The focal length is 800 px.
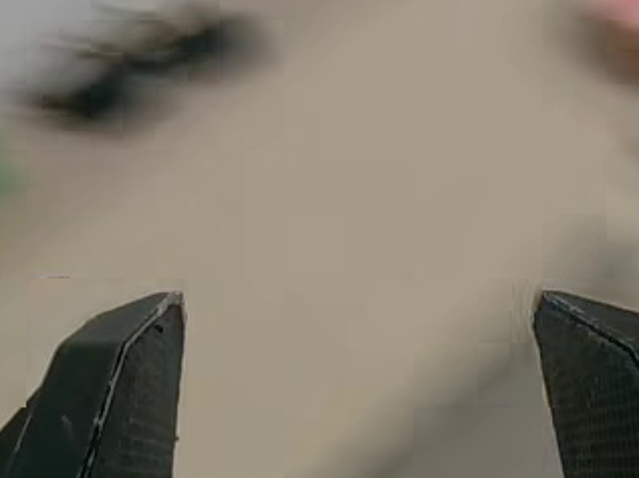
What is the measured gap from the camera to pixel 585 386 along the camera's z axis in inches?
3.49

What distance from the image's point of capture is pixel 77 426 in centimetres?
6.8

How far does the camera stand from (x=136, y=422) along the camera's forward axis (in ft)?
0.25

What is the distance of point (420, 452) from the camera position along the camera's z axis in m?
0.23

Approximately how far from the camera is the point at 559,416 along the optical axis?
100 mm

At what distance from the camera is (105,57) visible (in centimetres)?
50.5
